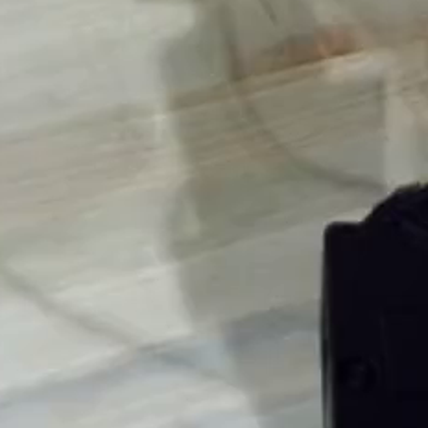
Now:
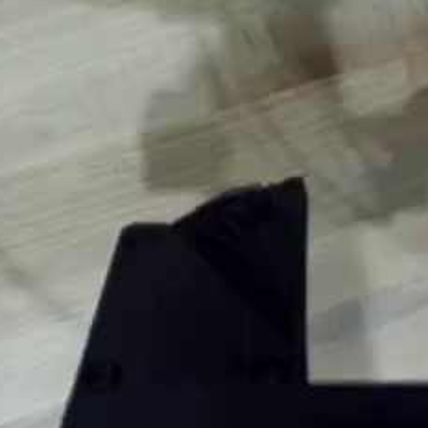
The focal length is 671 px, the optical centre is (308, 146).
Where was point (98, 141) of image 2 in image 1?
[108, 104]
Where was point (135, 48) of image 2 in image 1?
[153, 10]
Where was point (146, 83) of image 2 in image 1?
[162, 48]
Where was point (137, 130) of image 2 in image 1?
[149, 95]
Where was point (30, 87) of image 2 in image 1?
[39, 43]
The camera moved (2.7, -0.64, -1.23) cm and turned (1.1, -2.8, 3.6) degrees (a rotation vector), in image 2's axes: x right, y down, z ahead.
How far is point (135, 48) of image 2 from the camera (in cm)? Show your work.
Same point in image 1: (153, 10)
Lens distortion: small
Without the rotation = (153, 10) rotated by (-1.1, 2.8, -3.6) degrees = (180, 34)
Shift in x = 180 − 135 = 45 px
Pixels from centre = 180 − 308 = -128 px
Depth = (focal length × move right − pixels from centre × move ahead) ÷ shift = (671 × 2.7 − (-128) × (-1.23)) ÷ 45 = (1811.7 − 157.44) ÷ 45 = 1654.26 ÷ 45 = 36.8 cm
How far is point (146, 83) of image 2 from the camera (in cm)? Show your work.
Same point in image 1: (162, 48)
Lens distortion: small
Without the rotation = (162, 48) rotated by (-1.1, 2.8, -3.6) degrees = (191, 70)
Shift in x = 191 − 146 = 45 px
Pixels from centre = 191 − 308 = -117 px
Depth = (focal length × move right − pixels from centre × move ahead) ÷ shift = (671 × 2.7 − (-117) × (-1.23)) ÷ 45 = (1811.7 − 143.91) ÷ 45 = 1667.79 ÷ 45 = 37.1 cm
